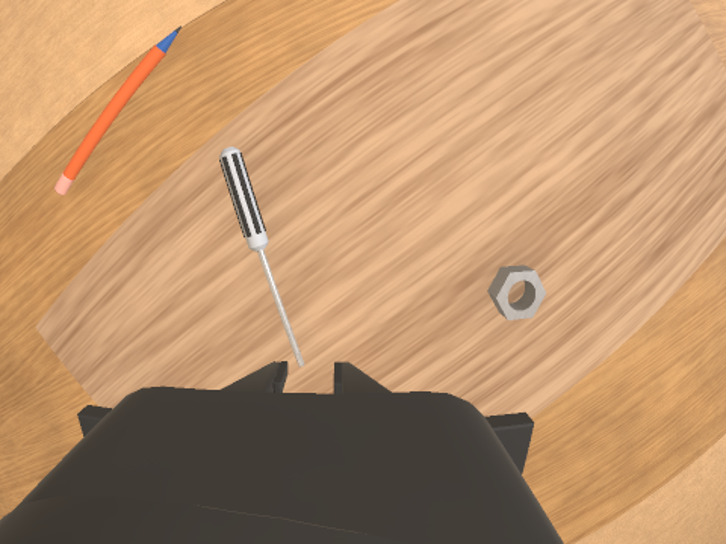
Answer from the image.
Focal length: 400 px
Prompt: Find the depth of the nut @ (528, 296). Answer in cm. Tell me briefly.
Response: Somewhere near 25.5cm.

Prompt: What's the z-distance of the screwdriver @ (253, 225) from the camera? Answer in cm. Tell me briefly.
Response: Its depth is about 23.1cm.

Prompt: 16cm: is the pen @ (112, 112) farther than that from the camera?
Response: Yes.

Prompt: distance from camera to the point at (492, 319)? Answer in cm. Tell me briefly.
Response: Approximately 26.6cm.

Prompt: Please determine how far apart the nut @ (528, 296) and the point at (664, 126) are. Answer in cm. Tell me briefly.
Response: That's roughly 18.4cm.

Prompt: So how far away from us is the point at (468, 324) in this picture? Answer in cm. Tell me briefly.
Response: Approximately 26.6cm.

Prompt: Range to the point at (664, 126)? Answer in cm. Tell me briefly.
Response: 24.0cm from the camera.

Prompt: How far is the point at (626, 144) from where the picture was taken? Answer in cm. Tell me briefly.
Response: 24.3cm from the camera.

